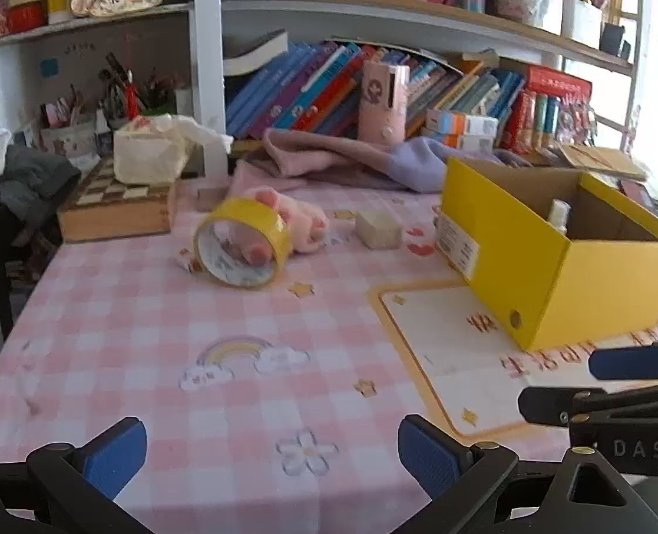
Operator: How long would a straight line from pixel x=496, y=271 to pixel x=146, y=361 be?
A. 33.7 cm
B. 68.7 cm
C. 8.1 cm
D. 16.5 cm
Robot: A
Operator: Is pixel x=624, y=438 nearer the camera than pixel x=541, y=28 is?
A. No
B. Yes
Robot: B
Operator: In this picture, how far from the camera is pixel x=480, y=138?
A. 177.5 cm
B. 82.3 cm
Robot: B
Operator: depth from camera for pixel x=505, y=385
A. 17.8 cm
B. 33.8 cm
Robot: B
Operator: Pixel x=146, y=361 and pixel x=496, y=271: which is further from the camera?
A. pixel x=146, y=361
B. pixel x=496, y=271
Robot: B
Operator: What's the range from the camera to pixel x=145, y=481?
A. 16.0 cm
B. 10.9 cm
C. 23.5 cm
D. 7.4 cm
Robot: C
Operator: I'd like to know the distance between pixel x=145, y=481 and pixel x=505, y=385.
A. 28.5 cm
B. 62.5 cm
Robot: A
